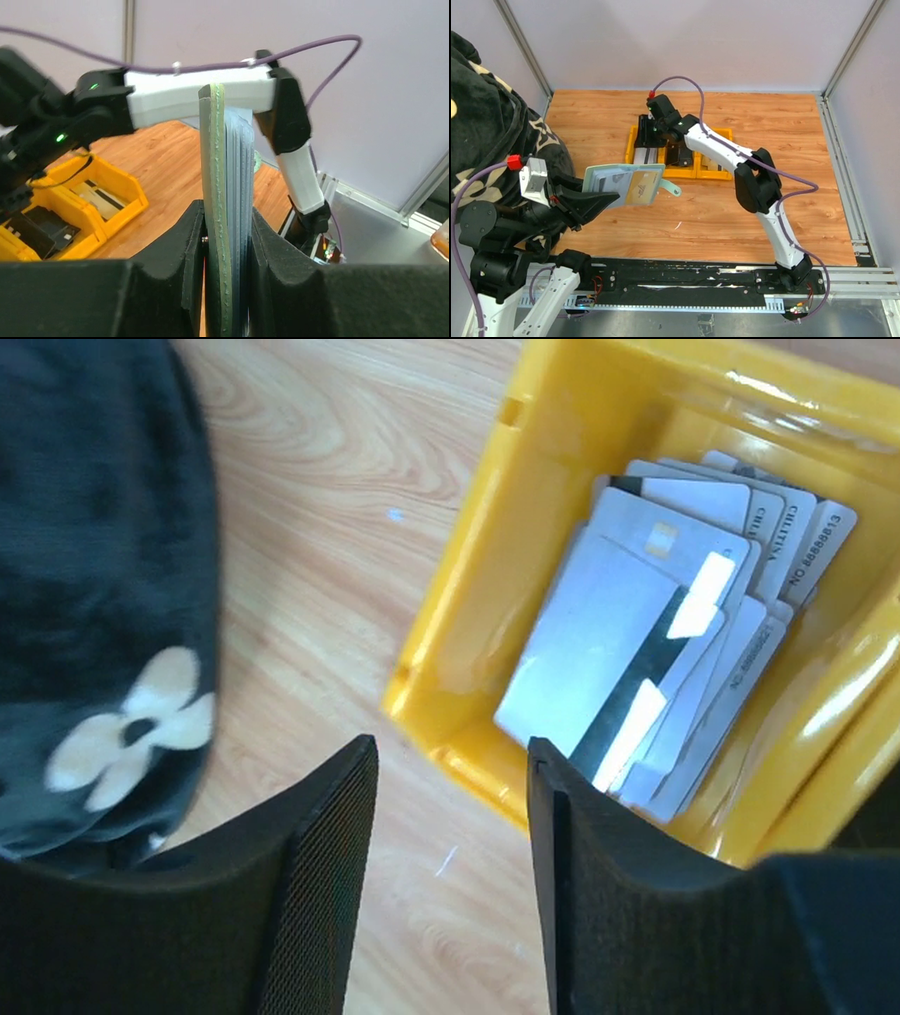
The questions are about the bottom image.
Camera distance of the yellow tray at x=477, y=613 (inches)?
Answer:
I'd say 8.1 inches.
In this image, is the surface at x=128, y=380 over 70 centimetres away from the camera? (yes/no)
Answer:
no
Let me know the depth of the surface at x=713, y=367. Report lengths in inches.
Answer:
That's 5.4 inches.
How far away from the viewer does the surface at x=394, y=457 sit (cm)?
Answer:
It's about 28.9 centimetres away.
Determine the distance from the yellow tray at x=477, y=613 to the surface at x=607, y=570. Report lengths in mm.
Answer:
I'd say 50 millimetres.
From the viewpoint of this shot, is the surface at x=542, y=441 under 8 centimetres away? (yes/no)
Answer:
no
